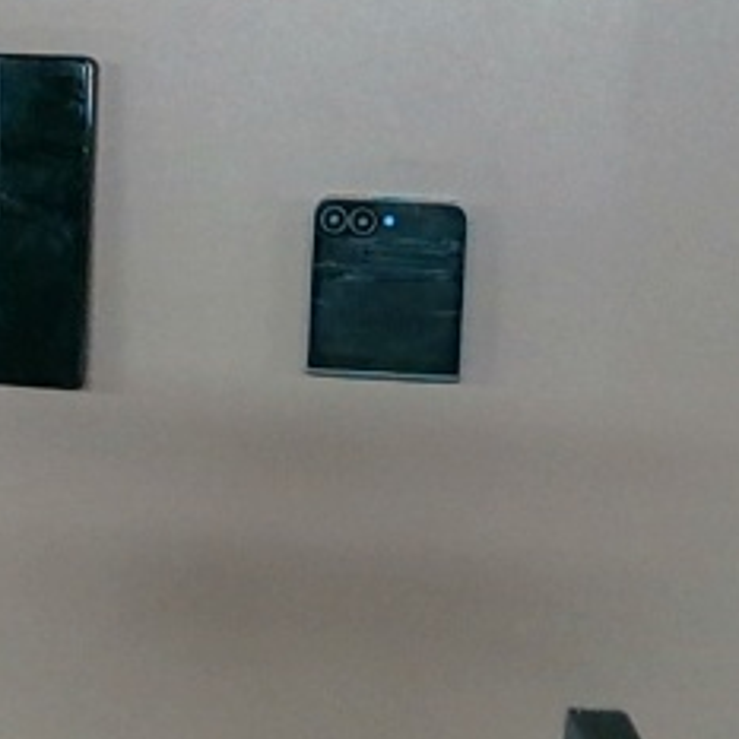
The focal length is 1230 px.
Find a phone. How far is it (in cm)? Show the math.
Location: (14, 112)
Edges: (10, 383), (21, 54)
Apparent span = √((21 - 10)² + (383 - 54)²) = 329 px
True span ≈ 15.5 cm
Distance from the camera = focal length × true span / apparent span = 1230 × 15.5 / 329 = 57.9 cm
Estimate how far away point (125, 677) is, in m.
0.606
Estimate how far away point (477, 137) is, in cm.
56.3
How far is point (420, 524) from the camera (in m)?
0.585
